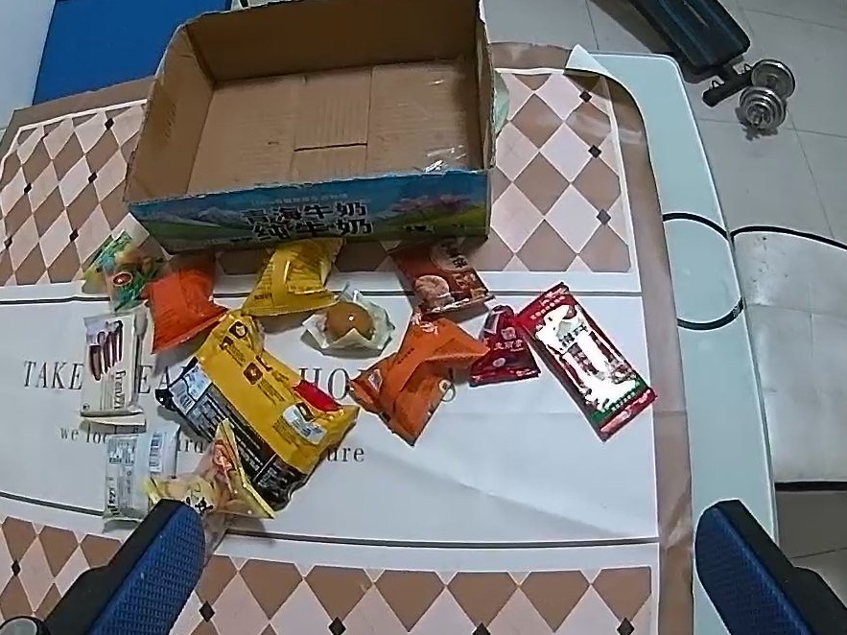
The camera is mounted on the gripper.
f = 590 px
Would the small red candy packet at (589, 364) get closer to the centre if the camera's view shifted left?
no

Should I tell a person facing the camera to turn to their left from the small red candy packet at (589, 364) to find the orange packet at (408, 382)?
no

